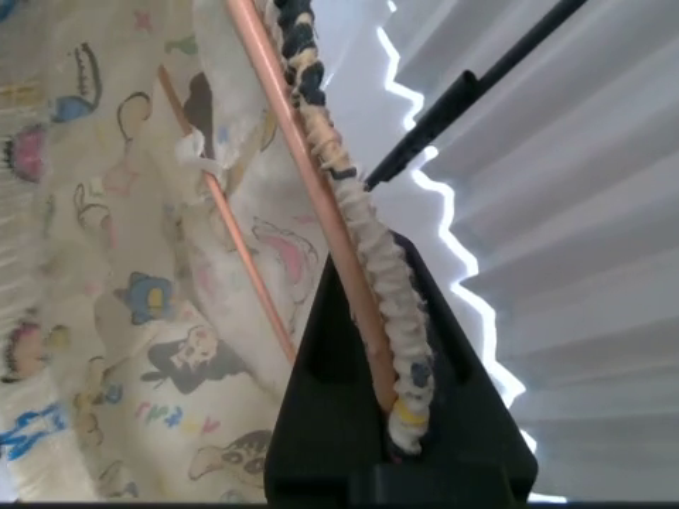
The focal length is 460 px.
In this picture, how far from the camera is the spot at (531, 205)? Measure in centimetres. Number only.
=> 117.0
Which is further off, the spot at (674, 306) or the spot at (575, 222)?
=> spot at (575, 222)
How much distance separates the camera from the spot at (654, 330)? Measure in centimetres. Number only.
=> 94.8
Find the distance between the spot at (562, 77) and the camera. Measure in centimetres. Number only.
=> 104.7
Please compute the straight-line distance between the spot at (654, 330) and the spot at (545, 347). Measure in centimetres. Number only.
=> 27.8
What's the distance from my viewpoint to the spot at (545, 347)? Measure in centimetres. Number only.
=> 118.4
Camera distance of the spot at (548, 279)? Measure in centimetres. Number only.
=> 114.7
